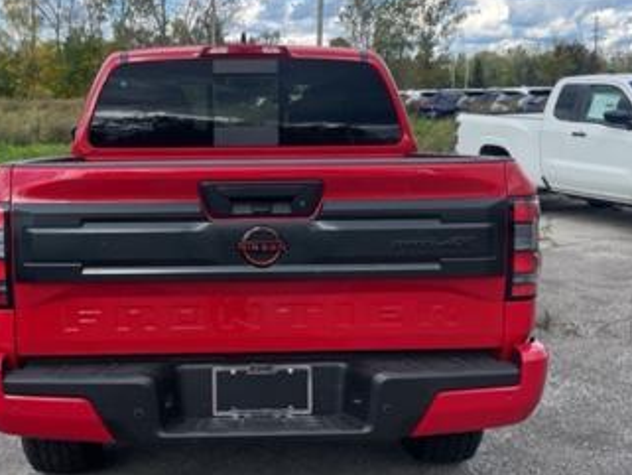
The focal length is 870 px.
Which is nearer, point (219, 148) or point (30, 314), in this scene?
point (30, 314)

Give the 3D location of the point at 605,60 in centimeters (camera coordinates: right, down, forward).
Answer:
(2097, -1290, 6487)

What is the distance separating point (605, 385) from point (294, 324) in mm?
2932

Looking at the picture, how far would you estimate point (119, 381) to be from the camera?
2.97 metres

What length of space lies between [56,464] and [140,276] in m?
1.33

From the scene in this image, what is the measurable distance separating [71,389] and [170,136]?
1727 mm

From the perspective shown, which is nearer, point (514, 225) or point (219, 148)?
point (514, 225)

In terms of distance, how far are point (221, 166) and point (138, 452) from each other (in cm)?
186

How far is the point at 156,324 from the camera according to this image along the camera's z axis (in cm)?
306

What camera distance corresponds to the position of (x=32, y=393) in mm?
2996

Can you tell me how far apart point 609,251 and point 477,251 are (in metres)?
6.80

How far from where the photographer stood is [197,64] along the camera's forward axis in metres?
4.36

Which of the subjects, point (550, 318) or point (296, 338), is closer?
point (296, 338)

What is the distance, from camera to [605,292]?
7.63 m

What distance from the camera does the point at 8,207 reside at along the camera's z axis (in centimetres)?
294

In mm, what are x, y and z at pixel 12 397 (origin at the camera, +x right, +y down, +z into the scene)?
(-1064, 560, 3009)

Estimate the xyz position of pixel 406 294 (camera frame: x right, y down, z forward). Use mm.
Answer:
(319, 203, 3135)

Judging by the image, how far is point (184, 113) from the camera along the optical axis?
4388 mm

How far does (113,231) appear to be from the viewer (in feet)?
9.69

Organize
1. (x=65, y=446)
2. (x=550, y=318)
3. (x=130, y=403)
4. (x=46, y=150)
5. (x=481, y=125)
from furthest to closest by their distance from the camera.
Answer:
1. (x=46, y=150)
2. (x=481, y=125)
3. (x=550, y=318)
4. (x=65, y=446)
5. (x=130, y=403)

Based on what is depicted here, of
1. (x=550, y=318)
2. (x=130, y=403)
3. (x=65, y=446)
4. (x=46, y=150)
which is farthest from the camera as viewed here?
(x=46, y=150)

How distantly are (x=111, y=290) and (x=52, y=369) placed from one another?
36 centimetres

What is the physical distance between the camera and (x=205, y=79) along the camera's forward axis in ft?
14.4
